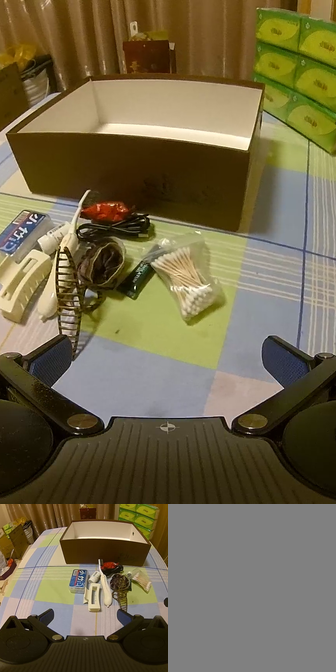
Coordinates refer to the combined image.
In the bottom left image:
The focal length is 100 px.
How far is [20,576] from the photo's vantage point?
445 millimetres

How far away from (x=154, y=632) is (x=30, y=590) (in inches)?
17.19

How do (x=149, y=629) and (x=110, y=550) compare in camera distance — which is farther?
(x=110, y=550)

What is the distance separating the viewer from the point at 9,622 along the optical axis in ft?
0.23

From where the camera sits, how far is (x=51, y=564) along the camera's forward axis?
1.434 ft

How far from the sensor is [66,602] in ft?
1.08

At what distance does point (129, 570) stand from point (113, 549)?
4.37 inches

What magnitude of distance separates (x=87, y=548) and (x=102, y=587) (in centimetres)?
14.7

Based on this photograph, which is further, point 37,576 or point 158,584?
point 37,576

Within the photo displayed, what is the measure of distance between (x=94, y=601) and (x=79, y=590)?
63 millimetres

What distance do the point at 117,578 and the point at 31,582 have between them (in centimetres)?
36.6

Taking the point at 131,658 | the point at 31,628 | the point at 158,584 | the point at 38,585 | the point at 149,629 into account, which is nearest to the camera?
the point at 131,658

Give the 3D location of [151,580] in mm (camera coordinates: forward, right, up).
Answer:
(317, 267, 32)

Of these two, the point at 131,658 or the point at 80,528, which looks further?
the point at 80,528

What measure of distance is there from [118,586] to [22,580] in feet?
1.45

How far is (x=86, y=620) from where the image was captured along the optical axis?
280mm

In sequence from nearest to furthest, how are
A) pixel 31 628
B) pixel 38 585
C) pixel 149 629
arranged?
pixel 149 629
pixel 31 628
pixel 38 585

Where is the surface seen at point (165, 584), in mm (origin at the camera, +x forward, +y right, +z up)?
(293, 335, 16)

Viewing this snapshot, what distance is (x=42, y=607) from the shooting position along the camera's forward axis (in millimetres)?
328

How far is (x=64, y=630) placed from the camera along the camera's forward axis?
275 mm

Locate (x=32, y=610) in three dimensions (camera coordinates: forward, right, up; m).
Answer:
(0.329, -0.196, -0.085)

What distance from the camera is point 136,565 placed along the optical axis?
36.2 cm

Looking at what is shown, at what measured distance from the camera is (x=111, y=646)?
2.03 inches
